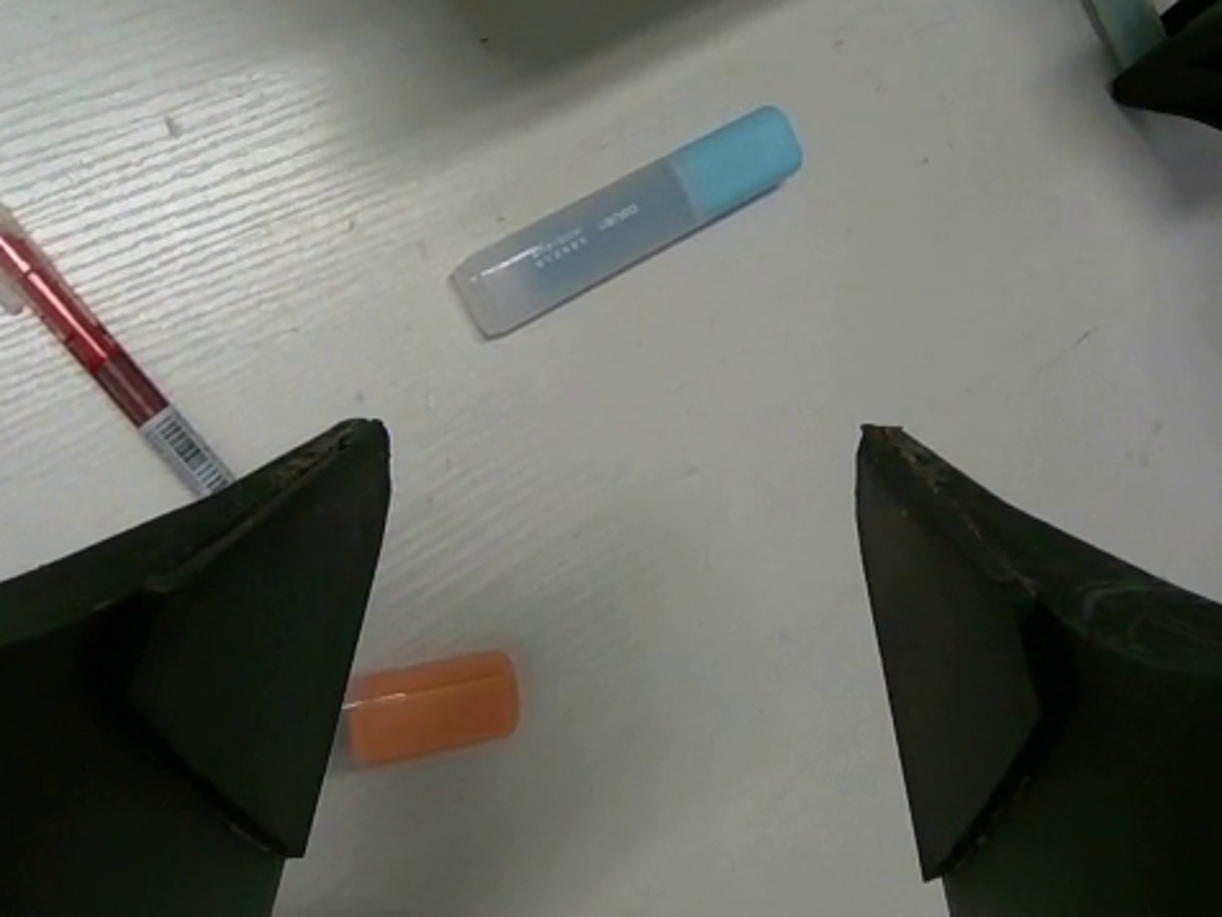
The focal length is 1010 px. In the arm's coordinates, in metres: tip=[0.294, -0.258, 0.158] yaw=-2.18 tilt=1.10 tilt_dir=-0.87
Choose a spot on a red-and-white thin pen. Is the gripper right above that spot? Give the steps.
Red-and-white thin pen: pixel (70, 324)
Going straight down, the gripper lands at: (402, 463)
Error right in the picture: about -0.083 m
Error up in the picture: about 0.032 m
Picture right, in the arm's axes = (cos(yaw), sin(yaw)) = (cos(-2.18), sin(-2.18)) = (-0.572, -0.820)
Picture up, in the arm's axes = (-sin(yaw), cos(yaw)) = (0.820, -0.572)
Move = error right * picture right + error up * picture up = -0.083 * (-0.572, -0.820) + 0.032 * (0.820, -0.572) = (0.074, 0.050) m
Target = tip + move = (0.294, -0.258) + (0.074, 0.050) = (0.368, -0.208) m
Distance to move = sqrt(0.074^2 + 0.050^2) = 0.089 m
Lined up (within 0.02 m)? 0.089 >= 0.02, so no
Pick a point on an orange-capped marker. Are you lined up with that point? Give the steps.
Orange-capped marker: pixel (435, 705)
Going straight down, the gripper lands at: (402, 463)
Error right in the picture: about 0.008 m
Error up in the picture: about -0.063 m
Picture right, in the arm's axes = (cos(yaw), sin(yaw)) = (cos(-2.18), sin(-2.18)) = (-0.572, -0.820)
Picture up, in the arm's axes = (-sin(yaw), cos(yaw)) = (0.820, -0.572)
Move = error right * picture right + error up * picture up = 0.008 * (-0.572, -0.820) + (-0.063) * (0.820, -0.572) = (-0.056, 0.029) m
Target = tip + move = (0.294, -0.258) + (-0.056, 0.029) = (0.238, -0.229) m
Distance to move = sqrt((-0.056)^2 + 0.029^2) = 0.063 m
Lined up (within 0.02 m)? 0.063 >= 0.02, so no
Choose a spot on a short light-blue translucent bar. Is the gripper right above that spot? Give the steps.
Short light-blue translucent bar: pixel (627, 219)
Going straight down, the gripper lands at: (402, 463)
Error right in the picture: about 0.059 m
Error up in the picture: about 0.071 m
Picture right, in the arm's axes = (cos(yaw), sin(yaw)) = (cos(-2.18), sin(-2.18)) = (-0.572, -0.820)
Picture up, in the arm's axes = (-sin(yaw), cos(yaw)) = (0.820, -0.572)
Move = error right * picture right + error up * picture up = 0.059 * (-0.572, -0.820) + 0.071 * (0.820, -0.572) = (0.024, -0.089) m
Target = tip + move = (0.294, -0.258) + (0.024, -0.089) = (0.318, -0.347) m
Distance to move = sqrt(0.024^2 + (-0.089)^2) = 0.092 m
Lined up (within 0.02 m)? 0.092 >= 0.02, so no
